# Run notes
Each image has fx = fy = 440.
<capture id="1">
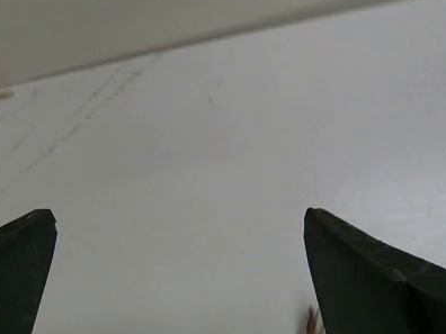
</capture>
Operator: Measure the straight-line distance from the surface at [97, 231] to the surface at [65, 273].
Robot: 4.9 cm
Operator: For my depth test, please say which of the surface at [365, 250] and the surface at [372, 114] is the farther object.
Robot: The surface at [372, 114]
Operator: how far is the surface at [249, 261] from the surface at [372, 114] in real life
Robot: 17.1 cm
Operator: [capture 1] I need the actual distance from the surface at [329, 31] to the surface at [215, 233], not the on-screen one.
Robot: 22.2 cm
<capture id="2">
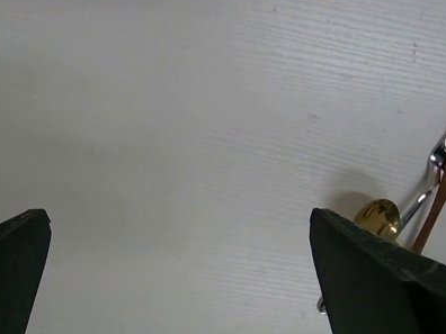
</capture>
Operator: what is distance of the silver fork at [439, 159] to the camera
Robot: 32.7 cm
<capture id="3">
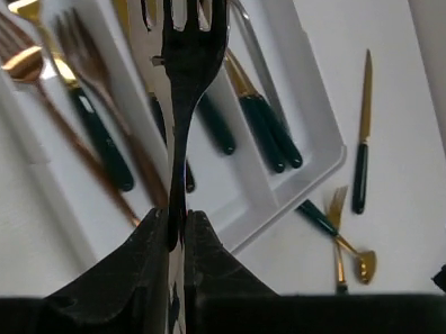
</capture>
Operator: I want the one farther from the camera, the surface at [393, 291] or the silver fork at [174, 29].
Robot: The surface at [393, 291]
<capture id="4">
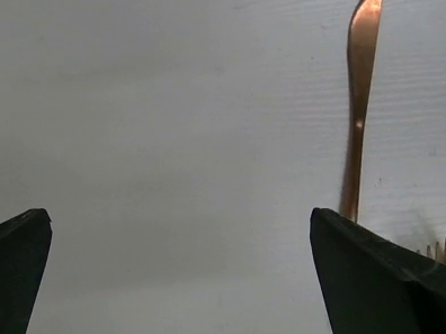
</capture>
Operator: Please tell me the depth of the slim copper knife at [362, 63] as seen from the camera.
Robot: 24.6 cm
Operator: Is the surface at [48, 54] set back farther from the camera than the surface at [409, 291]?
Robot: Yep
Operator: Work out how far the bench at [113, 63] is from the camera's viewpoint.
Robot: 24.4 cm
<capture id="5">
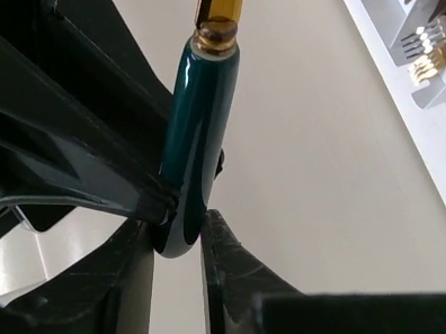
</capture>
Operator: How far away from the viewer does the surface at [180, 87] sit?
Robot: 9.2 cm
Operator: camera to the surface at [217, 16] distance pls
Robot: 7.9 cm
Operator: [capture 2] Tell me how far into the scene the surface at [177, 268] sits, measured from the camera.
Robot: 32.4 cm
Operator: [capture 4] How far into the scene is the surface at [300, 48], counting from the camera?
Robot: 24.4 cm
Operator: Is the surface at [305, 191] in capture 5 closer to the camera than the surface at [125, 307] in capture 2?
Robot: Nope
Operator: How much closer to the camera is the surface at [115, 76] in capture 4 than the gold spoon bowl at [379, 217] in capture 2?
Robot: 6.0 cm
